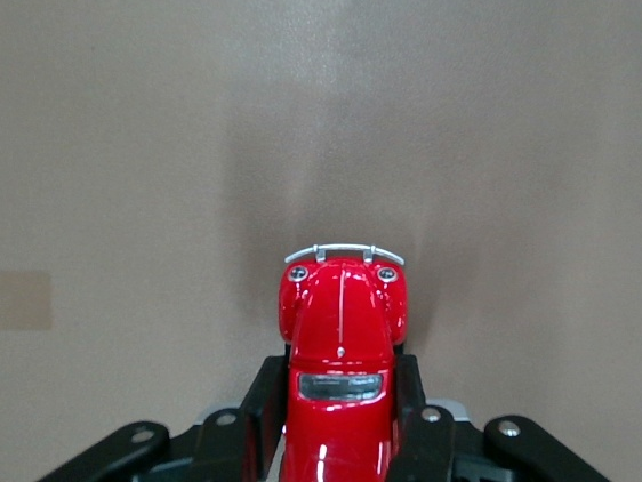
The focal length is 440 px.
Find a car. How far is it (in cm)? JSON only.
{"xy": [344, 310], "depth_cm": 13.6}
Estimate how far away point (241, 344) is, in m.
0.167
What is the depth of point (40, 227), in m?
0.163
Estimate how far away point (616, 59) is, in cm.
16.3
